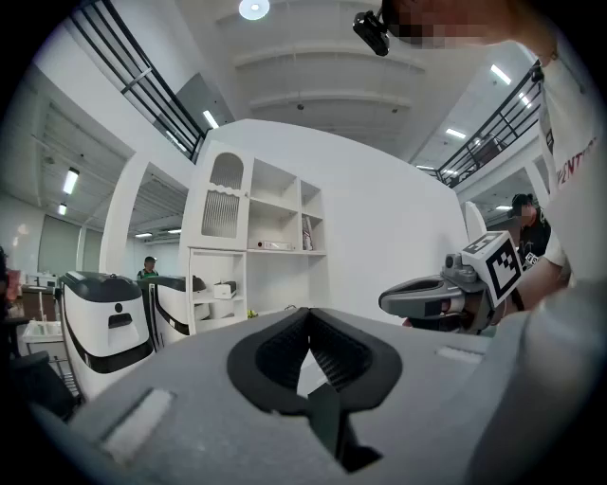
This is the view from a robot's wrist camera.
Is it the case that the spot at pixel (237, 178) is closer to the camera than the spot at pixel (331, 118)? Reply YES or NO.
YES
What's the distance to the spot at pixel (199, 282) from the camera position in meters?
Approximately 1.21 m.
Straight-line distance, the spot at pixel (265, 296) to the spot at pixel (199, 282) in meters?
Looks like 0.68 m.
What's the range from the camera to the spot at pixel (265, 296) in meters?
1.35 m or so.
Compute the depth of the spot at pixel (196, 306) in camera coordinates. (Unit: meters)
About 1.09 m from the camera.
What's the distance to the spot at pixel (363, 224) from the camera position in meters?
Estimated at 1.26 m.
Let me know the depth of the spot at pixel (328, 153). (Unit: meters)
Looks like 1.60 m.
